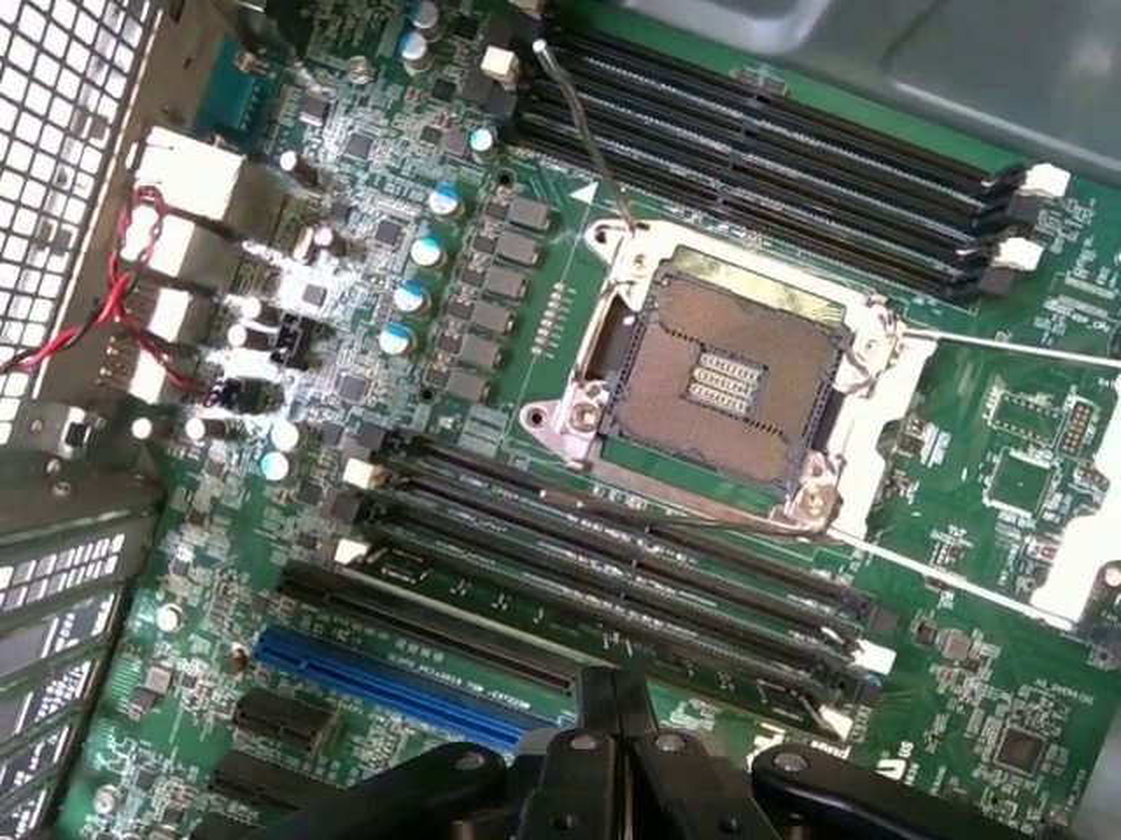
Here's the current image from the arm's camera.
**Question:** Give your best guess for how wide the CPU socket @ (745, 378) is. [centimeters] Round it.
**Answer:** Around 9 cm, I'd say.

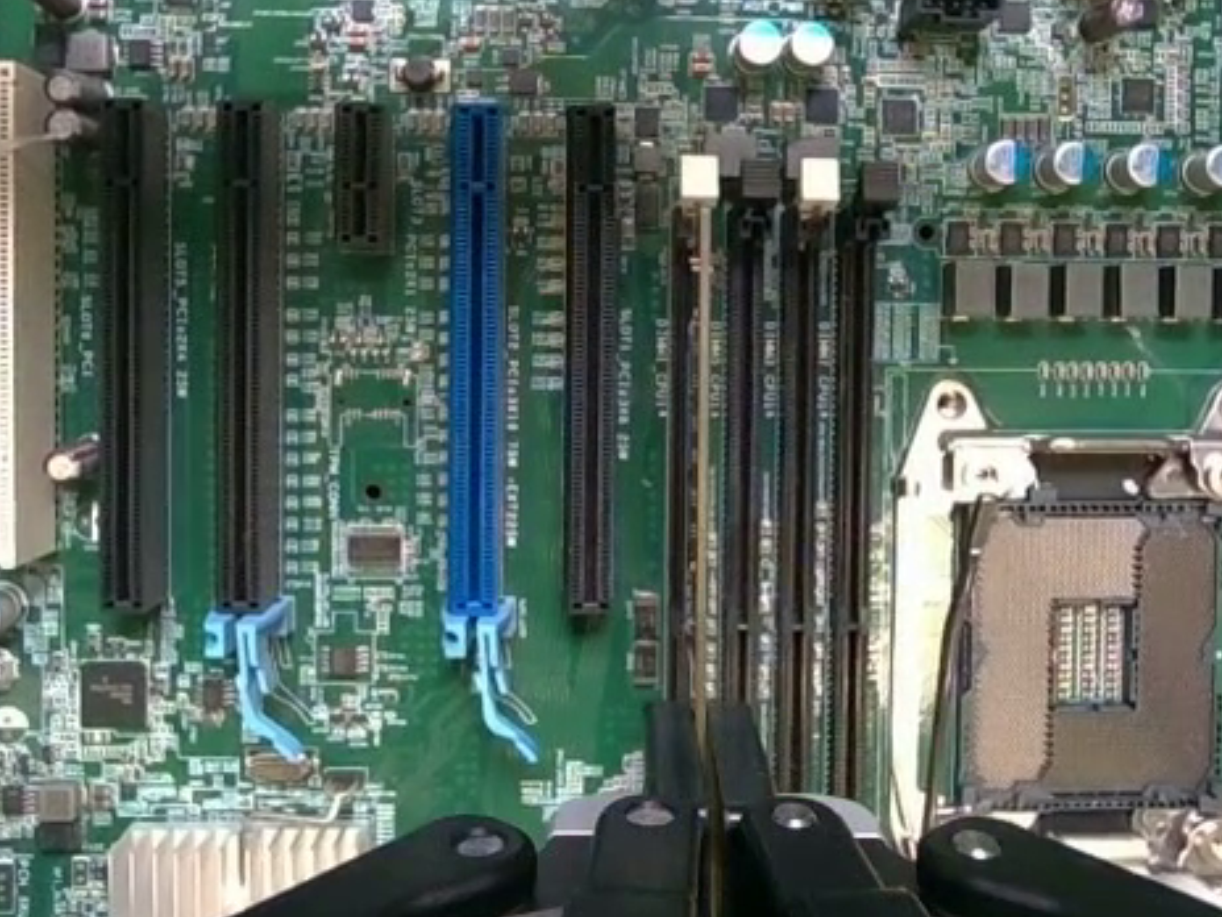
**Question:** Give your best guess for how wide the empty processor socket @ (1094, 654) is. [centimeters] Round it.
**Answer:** Around 5 cm, I'd say.

